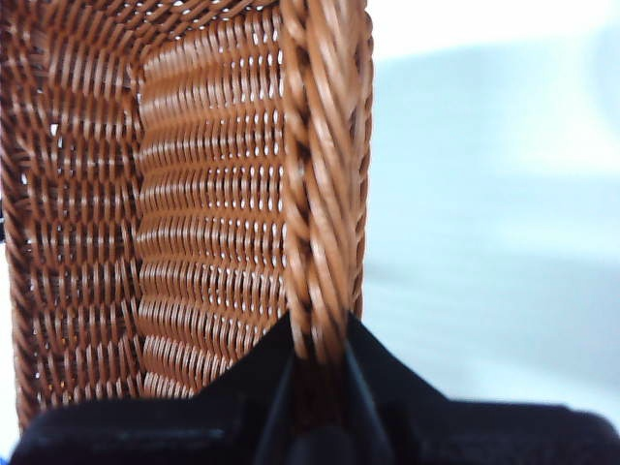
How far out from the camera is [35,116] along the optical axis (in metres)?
0.24

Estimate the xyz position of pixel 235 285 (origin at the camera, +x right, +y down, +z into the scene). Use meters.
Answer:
(-0.041, 0.027, 0.218)

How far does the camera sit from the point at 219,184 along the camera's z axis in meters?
0.23

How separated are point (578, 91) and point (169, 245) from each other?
0.923ft

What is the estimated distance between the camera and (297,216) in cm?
11.8

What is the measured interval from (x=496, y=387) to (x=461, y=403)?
0.739 feet

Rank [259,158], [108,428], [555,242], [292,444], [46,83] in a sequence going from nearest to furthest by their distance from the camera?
[108,428]
[292,444]
[259,158]
[46,83]
[555,242]

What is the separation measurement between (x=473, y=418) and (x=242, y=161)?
0.18 metres

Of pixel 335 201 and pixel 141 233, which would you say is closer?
pixel 335 201

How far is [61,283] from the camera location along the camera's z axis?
0.810 ft

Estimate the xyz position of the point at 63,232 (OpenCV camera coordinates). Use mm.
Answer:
(-144, 1, 249)

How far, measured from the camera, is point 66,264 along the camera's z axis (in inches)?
9.80

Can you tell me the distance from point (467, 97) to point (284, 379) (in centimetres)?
28.9

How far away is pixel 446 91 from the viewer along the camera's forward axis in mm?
337

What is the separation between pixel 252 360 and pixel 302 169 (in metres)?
0.05

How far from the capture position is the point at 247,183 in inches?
8.47

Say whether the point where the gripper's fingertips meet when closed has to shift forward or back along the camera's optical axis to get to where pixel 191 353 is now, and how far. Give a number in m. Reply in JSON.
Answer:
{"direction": "forward", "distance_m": 0.113}

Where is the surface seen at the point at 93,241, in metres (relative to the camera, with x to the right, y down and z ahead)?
(-0.131, 0.006, 0.257)

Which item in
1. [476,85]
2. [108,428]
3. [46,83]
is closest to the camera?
[108,428]

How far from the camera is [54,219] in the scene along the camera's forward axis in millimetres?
247

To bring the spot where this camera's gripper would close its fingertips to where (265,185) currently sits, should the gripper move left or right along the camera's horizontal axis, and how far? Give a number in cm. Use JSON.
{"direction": "left", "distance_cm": 2.6}

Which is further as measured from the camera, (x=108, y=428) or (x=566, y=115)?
(x=566, y=115)

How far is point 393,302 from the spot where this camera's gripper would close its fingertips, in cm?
19.3

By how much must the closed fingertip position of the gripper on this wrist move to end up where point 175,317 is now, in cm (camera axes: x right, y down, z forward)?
(-8.0, 1.8, 12.1)

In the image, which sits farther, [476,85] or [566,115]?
[476,85]

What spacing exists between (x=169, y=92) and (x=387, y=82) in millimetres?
188

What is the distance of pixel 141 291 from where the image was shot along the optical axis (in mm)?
265
